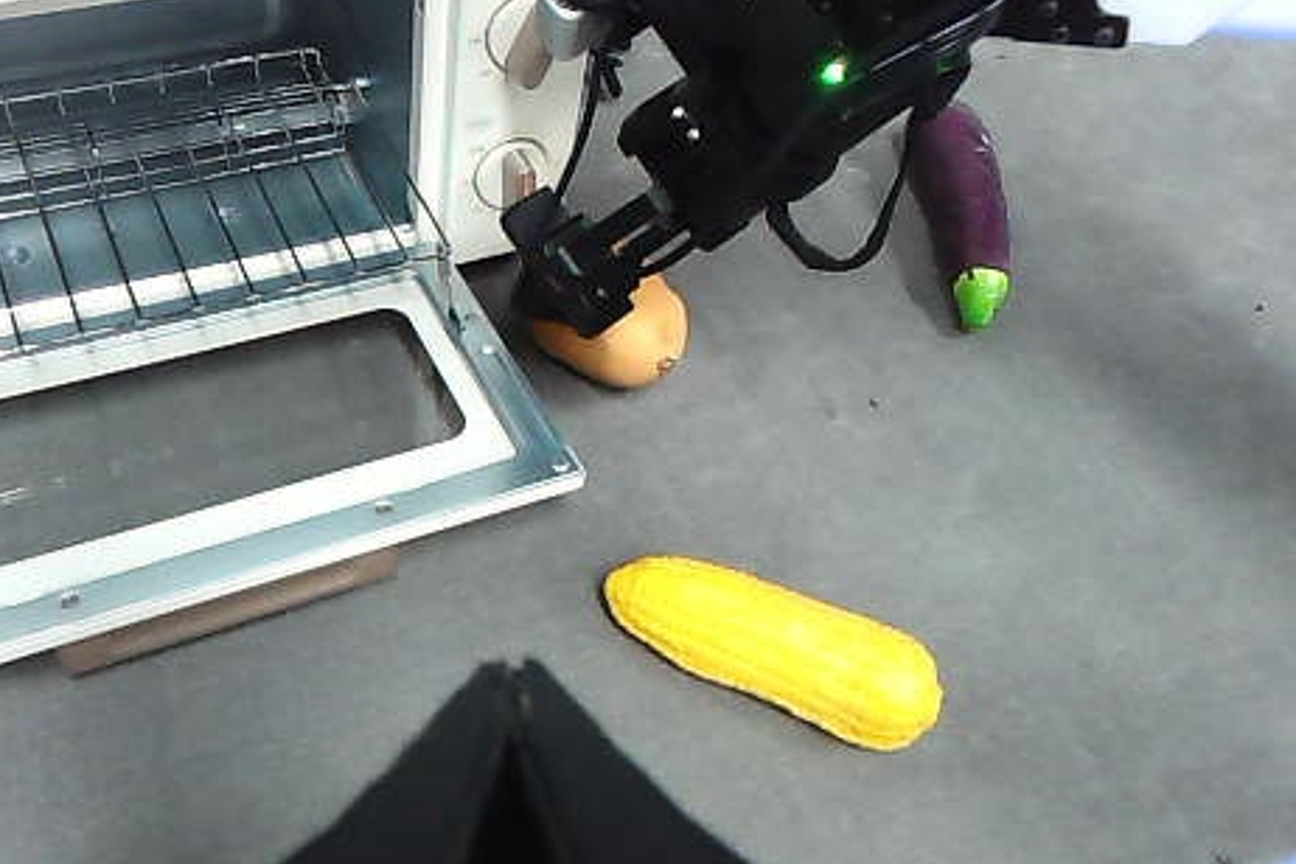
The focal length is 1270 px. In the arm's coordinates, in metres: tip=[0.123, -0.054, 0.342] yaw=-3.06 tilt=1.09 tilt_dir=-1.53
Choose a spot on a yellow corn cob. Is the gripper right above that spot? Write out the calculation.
Yellow corn cob: pixel (840, 669)
Where the gripper would land: below the image
Offset right in the image ≈ 0.148 m
Offset up in the image ≈ 0.198 m
Image right, in the arm's axes = (cos(yaw), sin(yaw)) = (cos(-3.06), sin(-3.06)) = (-0.997, -0.082)
Image up, in the arm's axes = (-sin(yaw), cos(yaw)) = (0.082, -0.997)
Move = offset right · image right + offset up · image up = 0.148 · (-0.997, -0.082) + 0.198 · (0.082, -0.997) = (-0.131, -0.210) m
Goal = tip + move = (0.123, -0.054) + (-0.131, -0.210) = (-0.008, -0.264) m
Length of the move = √((-0.131)² + (-0.210)²) = 0.248 m
Lined up (within 0.02 m)? 0.248 ≥ 0.02, so no
